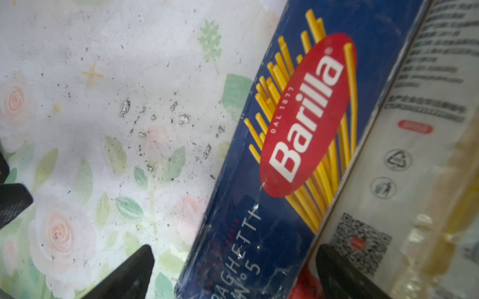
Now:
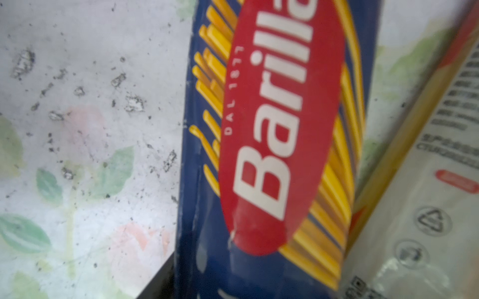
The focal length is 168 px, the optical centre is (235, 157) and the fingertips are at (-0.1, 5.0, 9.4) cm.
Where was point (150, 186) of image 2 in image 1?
[196, 170]
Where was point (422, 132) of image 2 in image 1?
[388, 96]
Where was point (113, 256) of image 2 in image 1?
[178, 218]
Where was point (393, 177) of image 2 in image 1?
[367, 138]
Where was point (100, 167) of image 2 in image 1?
[167, 161]
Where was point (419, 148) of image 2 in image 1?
[386, 108]
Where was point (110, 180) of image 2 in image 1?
[173, 168]
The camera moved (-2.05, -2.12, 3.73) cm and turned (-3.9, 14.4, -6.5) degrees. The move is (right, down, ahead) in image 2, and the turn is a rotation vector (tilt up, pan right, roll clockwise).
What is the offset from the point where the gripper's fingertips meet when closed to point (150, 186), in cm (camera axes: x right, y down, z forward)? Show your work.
Match in image 1: (196, 170)
Lens distortion: small
Corrected for the turn = (196, 170) rotated by (3.9, -14.4, 6.5) degrees = (147, 152)
Shift in y = 152 − 186 = -34 px
Pixels from centre = 152 − 157 = -5 px
Depth = (focal length × move down − pixels from centre × move ahead) / shift = (168 × (-2.12) − (-5) × 3.73) / (-34) = (-356.16 − (-18.65)) / (-34) = -337.51 / (-34) = 9.9 cm
Right of the camera = (x − centre x) × depth / focal length = (150 − 235) × 9.9 / 168 = -5.0 cm
Down from the camera = (y − centre y) × depth / focal length = (186 − 157) × 9.9 / 168 = 1.7 cm
Offset = (right, down, depth) − fingertips = (-5.0, 1.7, 9.9) − (-0.1, 5.0, 9.4) = (-4.9, -3.3, 0.5) cm
If I closed now, would that point be between the fingertips? no
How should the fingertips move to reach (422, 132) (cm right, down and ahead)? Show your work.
Match in image 1: (388, 96)
Lens distortion: small
Corrected for the turn = (388, 96) rotated by (3.9, -14.4, 6.5) degrees = (332, 107)
Shift in x = 332 − 422 = -90 px
Pixels from centre = 332 − 235 = 97 px
Depth = (focal length × move right − pixels from centre × move ahead) / shift = (168 × (-2.05) − 97 × 3.73) / (-90) = (-344.4 − 361.81) / (-90) = -706.21 / (-90) = 7.8 cm
Right of the camera = (x − centre x) × depth / focal length = (422 − 235) × 7.8 / 168 = 8.7 cm
Down from the camera = (y − centre y) × depth / focal length = (132 − 157) × 7.8 / 168 = -1.2 cm
Offset = (right, down, depth) − fingertips = (8.7, -1.2, 7.8) − (-0.1, 5.0, 9.4) = (8.8, -6.2, -1.6) cm
If I closed now, would that point be between the fingertips? no
